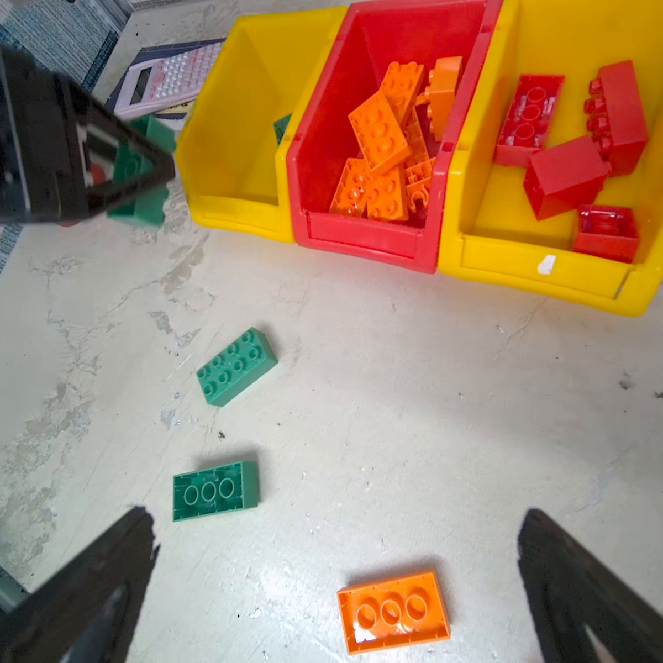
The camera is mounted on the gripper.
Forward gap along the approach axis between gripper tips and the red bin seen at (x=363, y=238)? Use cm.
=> Around 21.9 cm forward.
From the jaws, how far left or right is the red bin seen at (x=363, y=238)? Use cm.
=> About 2.4 cm to the right, I think.
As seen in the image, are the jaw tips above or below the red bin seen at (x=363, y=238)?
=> The jaw tips appear below the red bin seen at (x=363, y=238) in the image.
